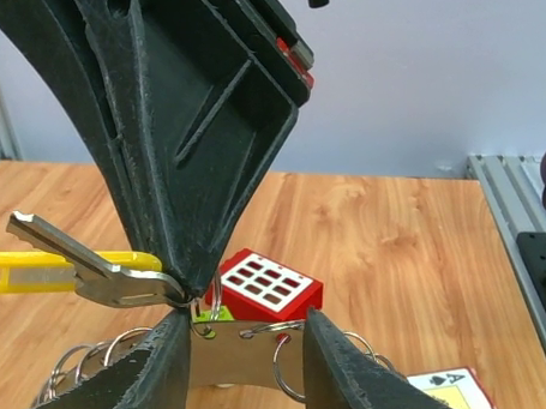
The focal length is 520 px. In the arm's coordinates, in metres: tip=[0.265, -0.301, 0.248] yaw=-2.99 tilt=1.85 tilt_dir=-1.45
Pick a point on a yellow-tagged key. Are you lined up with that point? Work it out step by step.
Yellow-tagged key: pixel (95, 278)
Going straight down, the gripper lands: below the image
Offset right in the image ≈ -0.032 m
Offset up in the image ≈ -0.018 m (measured in the arm's xy plane; from this camera angle, the point appears above the landing spot)
Image right, in the arm's axes = (cos(yaw), sin(yaw)) = (cos(-2.99), sin(-2.99)) = (-0.989, -0.151)
Image up, in the arm's axes = (-sin(yaw), cos(yaw)) = (0.151, -0.989)
Move = offset right · image right + offset up · image up = -0.032 · (-0.989, -0.151) + (-0.018) · (0.151, -0.989) = (0.029, 0.023) m
Goal = tip + move = (0.265, -0.301) + (0.029, 0.023) = (0.294, -0.278) m
Length of the move = √(0.029² + 0.023²) = 0.037 m
Lined up (within 0.02 m)? 0.037 ≥ 0.02, so no
